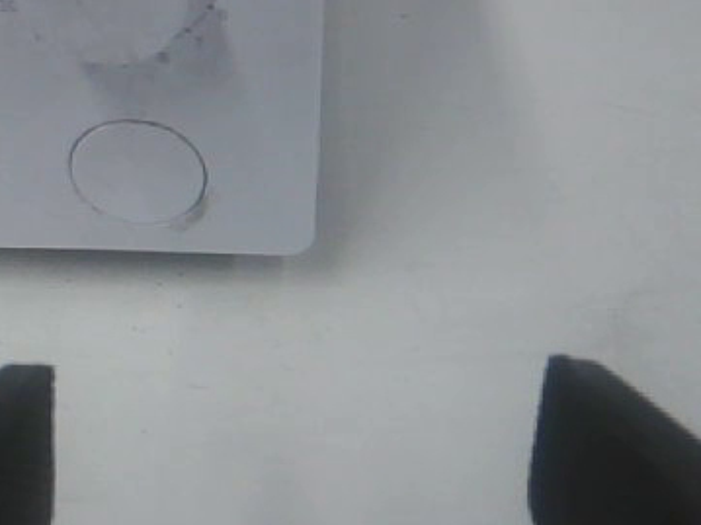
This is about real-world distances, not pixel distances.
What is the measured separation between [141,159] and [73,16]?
53mm

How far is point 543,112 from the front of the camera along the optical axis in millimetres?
360

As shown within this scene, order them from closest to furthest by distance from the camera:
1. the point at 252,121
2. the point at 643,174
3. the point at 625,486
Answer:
the point at 625,486 < the point at 252,121 < the point at 643,174

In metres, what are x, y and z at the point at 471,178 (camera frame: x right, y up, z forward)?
(0.041, 0.028, 0.330)

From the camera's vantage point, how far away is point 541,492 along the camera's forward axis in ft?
0.40

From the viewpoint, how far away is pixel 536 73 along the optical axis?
37.8 centimetres

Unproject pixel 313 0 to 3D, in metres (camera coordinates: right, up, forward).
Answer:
(-0.008, 0.059, 0.216)

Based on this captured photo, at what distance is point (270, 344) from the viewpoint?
27.1cm

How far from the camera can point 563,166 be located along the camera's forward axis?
0.34 meters

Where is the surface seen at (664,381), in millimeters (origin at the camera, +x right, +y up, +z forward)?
(84, -31, 273)

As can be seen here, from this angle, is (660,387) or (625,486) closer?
(625,486)

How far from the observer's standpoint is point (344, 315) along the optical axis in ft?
0.92

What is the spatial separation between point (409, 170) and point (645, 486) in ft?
0.79

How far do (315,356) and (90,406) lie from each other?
61 mm

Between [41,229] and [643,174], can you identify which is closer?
[41,229]

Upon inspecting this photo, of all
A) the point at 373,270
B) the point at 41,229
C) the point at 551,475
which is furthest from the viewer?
the point at 373,270

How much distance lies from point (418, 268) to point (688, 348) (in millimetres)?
78

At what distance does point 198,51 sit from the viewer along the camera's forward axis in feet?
0.73

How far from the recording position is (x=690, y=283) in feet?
0.99

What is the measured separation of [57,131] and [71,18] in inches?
1.83

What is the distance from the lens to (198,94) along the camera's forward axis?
231 millimetres

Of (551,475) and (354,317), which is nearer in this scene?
(551,475)
